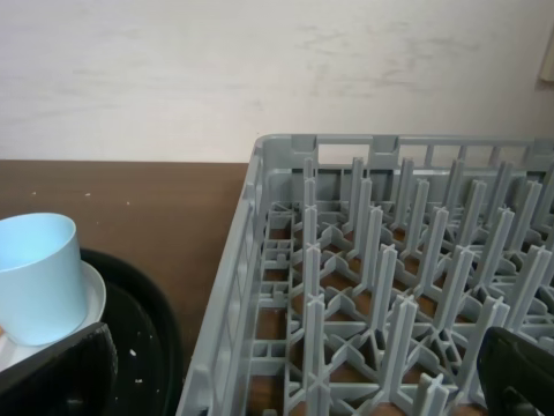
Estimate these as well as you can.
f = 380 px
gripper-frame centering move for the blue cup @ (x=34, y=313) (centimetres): 18.8 to the left / 11.2 down
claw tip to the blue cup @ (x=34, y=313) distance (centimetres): 26.0
